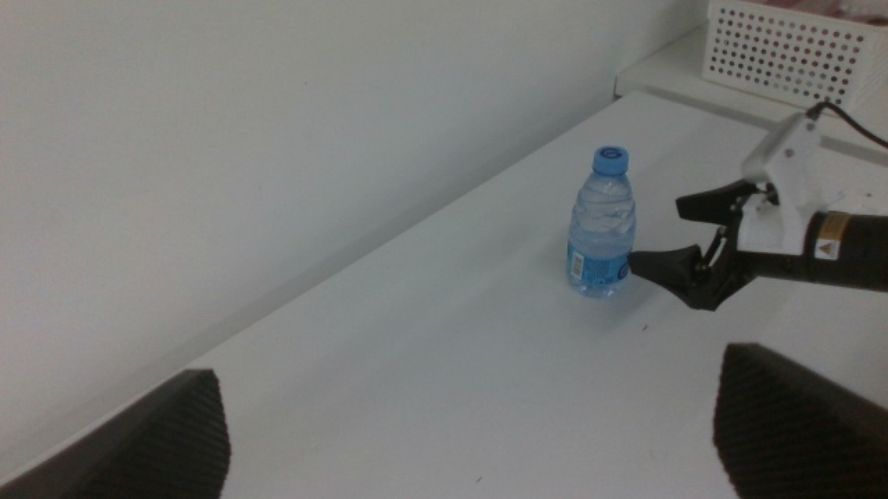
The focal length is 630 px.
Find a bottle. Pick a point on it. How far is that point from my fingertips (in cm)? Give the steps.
Where the fingertips would meet: at (470, 404), depth ≈ 11.9 cm
Bottle: at (602, 216), depth ≈ 60.8 cm
Ahead = object depth − fingertip depth = 60.8 − 11.9 = 48.9 cm
Right of the fingertips ≈ 14.4 cm
Down from the fingertips ≈ -6.4 cm
Distance = √(ahead² + right² + down²) = √(48.9² + 14.4² + (-6.4)²) = 51.4 cm
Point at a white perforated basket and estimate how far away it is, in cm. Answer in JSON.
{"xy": [799, 57], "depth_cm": 86.0}
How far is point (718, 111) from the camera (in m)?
0.934
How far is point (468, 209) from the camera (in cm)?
78.1
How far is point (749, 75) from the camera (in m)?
0.924
